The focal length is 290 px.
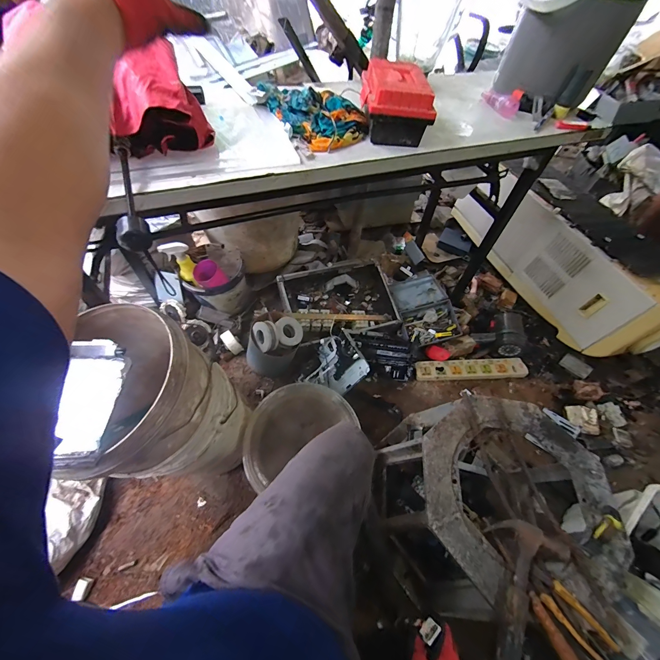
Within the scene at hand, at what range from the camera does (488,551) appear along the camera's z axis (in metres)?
0.541

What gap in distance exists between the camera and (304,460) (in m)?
0.494

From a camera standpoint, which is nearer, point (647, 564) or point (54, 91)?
point (54, 91)

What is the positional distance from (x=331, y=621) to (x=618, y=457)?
1043 millimetres

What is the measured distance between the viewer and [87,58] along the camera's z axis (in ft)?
0.825

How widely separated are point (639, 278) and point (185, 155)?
126.1 cm

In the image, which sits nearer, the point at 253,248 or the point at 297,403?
the point at 297,403

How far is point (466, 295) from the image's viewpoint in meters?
1.257

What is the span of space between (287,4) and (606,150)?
197.2 centimetres

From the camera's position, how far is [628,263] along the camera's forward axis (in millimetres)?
913

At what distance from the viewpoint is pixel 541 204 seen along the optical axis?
3.584ft

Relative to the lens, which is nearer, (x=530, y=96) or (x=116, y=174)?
(x=116, y=174)

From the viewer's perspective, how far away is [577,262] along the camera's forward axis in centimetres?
101.2

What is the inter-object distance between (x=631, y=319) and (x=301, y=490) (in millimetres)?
1088

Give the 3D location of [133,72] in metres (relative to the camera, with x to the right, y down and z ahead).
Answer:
(-0.302, -0.397, 0.452)

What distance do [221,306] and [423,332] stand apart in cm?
77.5

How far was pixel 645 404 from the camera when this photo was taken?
106.1 centimetres

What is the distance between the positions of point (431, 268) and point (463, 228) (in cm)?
31.3

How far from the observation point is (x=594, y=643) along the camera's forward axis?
0.560 metres

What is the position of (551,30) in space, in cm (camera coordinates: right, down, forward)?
(48.7, -65.8, 64.5)

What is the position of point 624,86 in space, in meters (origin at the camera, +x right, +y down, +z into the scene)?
(1.731, -1.428, 1.727)

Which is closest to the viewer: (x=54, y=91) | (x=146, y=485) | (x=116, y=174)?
(x=54, y=91)

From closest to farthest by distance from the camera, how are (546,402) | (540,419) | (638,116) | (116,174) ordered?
(116,174) < (540,419) < (546,402) < (638,116)
